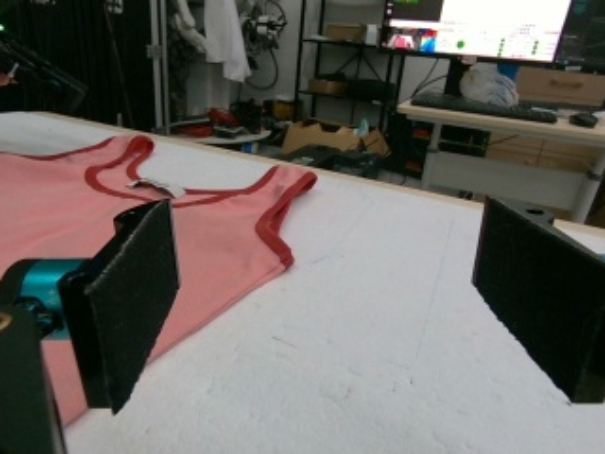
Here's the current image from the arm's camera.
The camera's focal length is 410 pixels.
How far is the spot at pixel column 95, row 203 from where the picture was taken? -> Estimated at 0.328 meters.
From the camera, how far is the spot at pixel column 2, row 176? -> Around 0.354 meters.
closer to camera: the spot at pixel column 471, row 237 or the spot at pixel column 396, row 260? -> Pretty sure it's the spot at pixel column 396, row 260.
Straight-line distance, the spot at pixel column 396, row 260 to the spot at pixel column 95, row 203? -> It comes to 0.241 meters.
is the spot at pixel column 518, row 57 more distant from the lens than the spot at pixel column 558, row 84
True or false? -> False.
